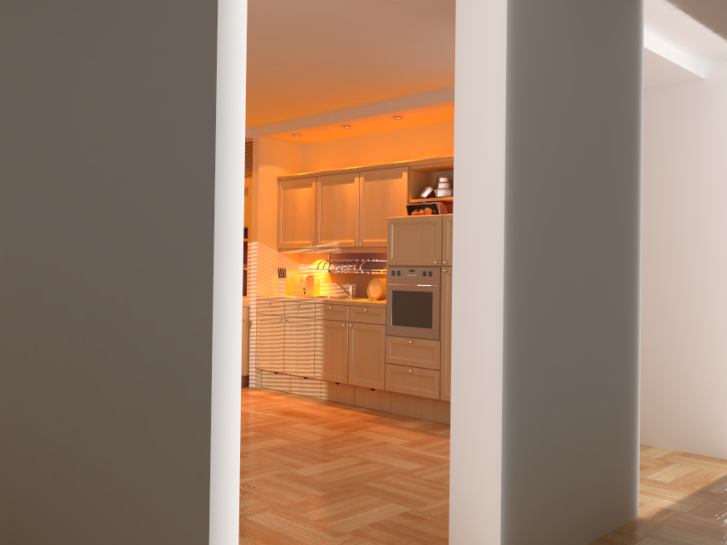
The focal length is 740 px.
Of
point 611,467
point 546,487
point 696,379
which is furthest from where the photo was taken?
point 696,379

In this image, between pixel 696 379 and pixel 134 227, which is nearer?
pixel 134 227

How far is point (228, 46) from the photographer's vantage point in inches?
80.6

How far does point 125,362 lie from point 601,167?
234cm

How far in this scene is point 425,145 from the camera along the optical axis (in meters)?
6.83

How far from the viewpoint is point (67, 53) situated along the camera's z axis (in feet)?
8.78

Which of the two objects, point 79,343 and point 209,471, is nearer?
point 209,471

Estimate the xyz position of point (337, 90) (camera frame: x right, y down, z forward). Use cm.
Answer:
(-21, -148, 596)

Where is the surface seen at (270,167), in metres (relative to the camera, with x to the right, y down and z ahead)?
(-0.98, -1.11, 7.72)

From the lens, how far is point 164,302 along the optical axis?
2.20 m

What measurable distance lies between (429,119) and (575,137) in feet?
11.2

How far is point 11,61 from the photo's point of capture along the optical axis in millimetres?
3053

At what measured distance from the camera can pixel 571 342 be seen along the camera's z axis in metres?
3.29

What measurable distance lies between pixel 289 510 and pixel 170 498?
1.75 metres

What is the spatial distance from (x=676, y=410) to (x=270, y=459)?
2859mm

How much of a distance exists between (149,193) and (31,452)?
1.29m

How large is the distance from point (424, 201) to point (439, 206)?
0.17m

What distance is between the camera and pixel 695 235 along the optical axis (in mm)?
5161

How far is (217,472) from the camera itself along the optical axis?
2042 millimetres

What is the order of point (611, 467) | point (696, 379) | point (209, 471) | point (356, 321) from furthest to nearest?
point (356, 321)
point (696, 379)
point (611, 467)
point (209, 471)

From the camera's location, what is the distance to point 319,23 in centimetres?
434

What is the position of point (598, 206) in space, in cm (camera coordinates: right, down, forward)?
(110, -31, 346)

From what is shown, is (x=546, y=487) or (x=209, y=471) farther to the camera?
(x=546, y=487)
